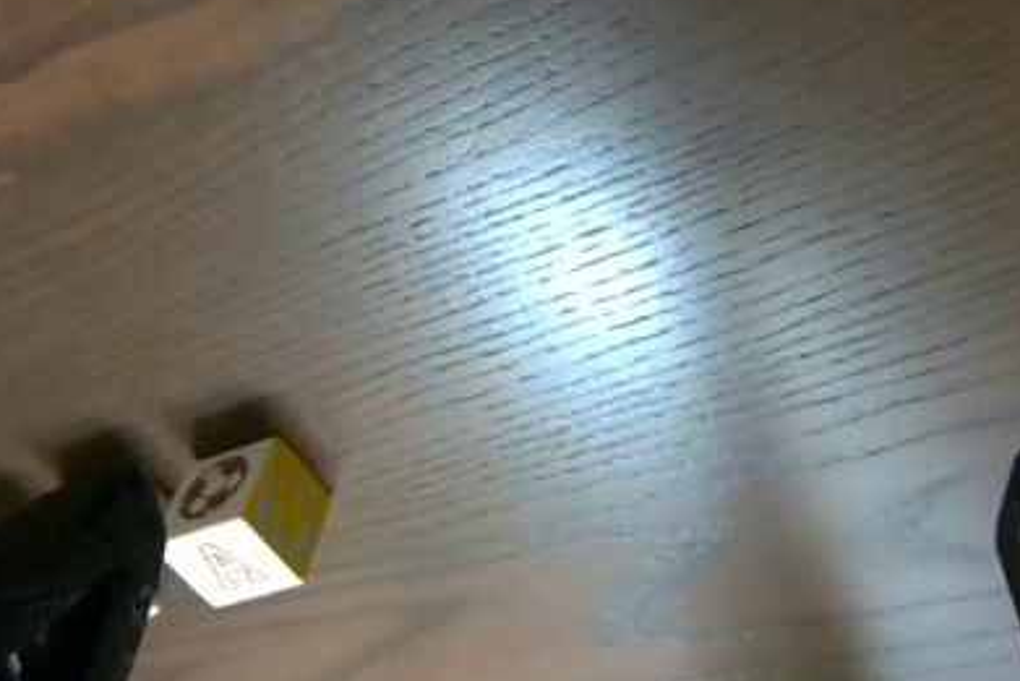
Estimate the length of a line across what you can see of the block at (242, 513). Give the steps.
True size ≈ 3.9 cm
Endpoints: (225, 455), (267, 592)
Size in the image = √((267 - 225)² + (592 - 455)²) = 143 px
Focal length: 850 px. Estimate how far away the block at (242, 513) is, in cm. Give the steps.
Distance = focal length × true size / size in the image = 850 × 3.9 / 143 = 23.2 cm
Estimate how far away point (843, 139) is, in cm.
18.6
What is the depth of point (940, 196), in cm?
19.2
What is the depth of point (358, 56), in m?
0.183
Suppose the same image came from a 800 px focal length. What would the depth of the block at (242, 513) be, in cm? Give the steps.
Distance = focal length × true size / size in the image = 800 × 3.9 / 143 = 21.8 cm
